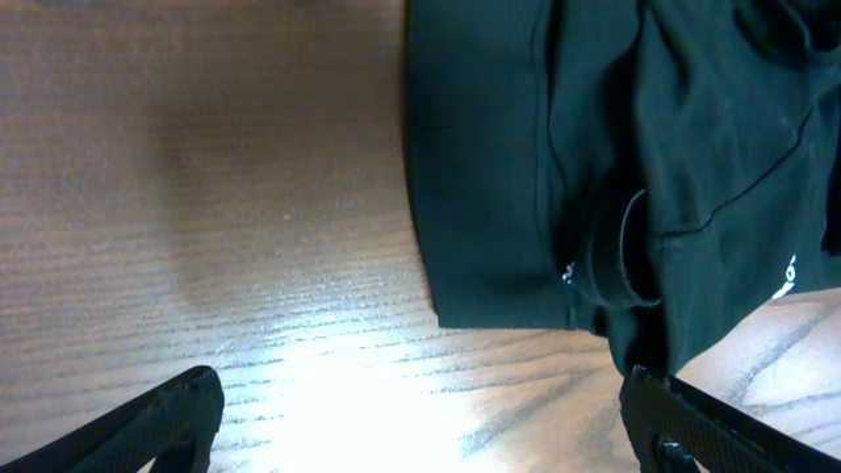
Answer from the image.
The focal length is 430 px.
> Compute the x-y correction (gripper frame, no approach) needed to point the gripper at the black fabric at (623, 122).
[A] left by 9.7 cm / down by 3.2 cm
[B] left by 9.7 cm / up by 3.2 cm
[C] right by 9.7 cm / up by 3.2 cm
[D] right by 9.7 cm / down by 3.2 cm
[C] right by 9.7 cm / up by 3.2 cm
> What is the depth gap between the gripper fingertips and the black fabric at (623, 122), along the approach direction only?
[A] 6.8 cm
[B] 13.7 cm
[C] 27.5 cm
[B] 13.7 cm
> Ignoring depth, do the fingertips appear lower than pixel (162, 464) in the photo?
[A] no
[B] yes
[A] no
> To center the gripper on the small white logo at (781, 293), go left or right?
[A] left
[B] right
[B] right
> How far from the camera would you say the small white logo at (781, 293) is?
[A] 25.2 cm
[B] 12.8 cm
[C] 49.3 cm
[A] 25.2 cm
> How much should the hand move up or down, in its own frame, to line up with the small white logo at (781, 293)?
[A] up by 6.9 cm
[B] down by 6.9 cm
[B] down by 6.9 cm
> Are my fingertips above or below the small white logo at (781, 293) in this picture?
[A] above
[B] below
[B] below
